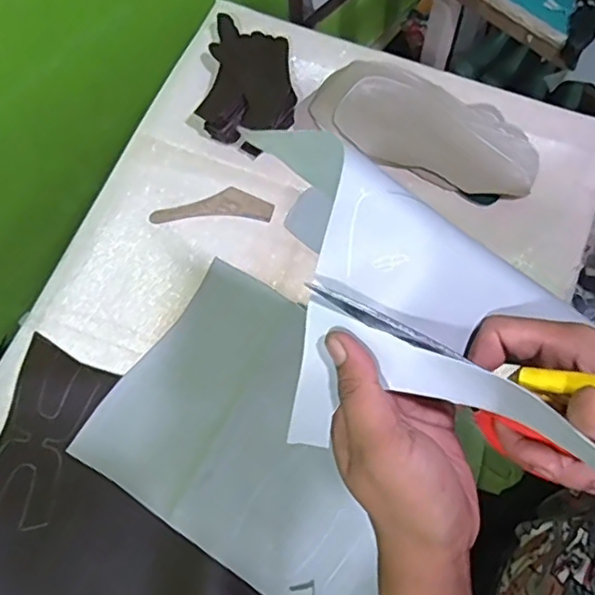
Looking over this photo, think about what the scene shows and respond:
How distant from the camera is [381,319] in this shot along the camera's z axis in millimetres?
314

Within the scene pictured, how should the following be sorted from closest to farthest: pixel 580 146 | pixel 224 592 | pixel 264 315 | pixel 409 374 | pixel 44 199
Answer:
pixel 409 374
pixel 224 592
pixel 264 315
pixel 580 146
pixel 44 199

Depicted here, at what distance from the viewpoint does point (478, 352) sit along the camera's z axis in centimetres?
34.8

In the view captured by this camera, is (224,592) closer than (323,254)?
No

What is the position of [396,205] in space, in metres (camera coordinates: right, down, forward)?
(0.054, -0.049, 0.334)

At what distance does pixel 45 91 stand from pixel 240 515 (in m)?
0.770

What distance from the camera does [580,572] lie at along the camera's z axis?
0.339 m

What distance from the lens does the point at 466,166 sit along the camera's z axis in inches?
31.13

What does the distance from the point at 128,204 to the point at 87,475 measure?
0.330 metres

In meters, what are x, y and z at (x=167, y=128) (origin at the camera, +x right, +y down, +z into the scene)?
(-0.169, -0.223, 0.845)

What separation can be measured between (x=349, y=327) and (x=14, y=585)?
0.544 metres

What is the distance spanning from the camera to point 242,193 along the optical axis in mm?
808

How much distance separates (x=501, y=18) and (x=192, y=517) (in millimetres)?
910

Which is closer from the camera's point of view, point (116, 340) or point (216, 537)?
point (216, 537)

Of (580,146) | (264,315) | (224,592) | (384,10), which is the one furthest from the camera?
(384,10)

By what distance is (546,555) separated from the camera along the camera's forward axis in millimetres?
372

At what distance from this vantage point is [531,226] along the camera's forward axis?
0.778 meters

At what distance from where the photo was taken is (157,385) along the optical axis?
718 mm

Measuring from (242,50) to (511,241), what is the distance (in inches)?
16.65

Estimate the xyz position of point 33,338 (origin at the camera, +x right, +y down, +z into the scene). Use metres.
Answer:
(-0.301, 0.046, 0.756)

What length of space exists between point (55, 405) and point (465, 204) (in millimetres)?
542

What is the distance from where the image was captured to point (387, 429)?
29.9 cm

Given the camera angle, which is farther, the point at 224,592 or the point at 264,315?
the point at 264,315
